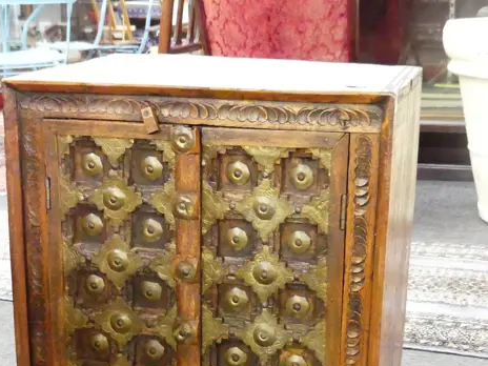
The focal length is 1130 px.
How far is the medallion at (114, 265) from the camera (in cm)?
160.7
